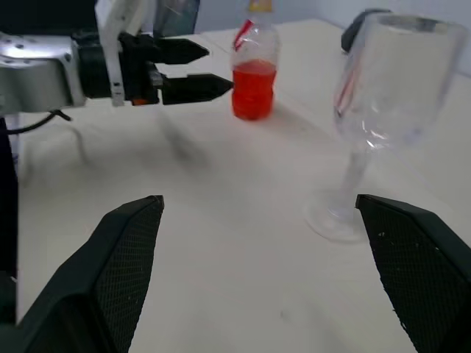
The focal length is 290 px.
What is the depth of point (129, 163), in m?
0.333
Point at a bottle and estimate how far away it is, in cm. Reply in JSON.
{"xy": [255, 47], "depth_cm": 34.3}
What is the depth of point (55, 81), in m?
0.245
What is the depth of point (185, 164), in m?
0.336
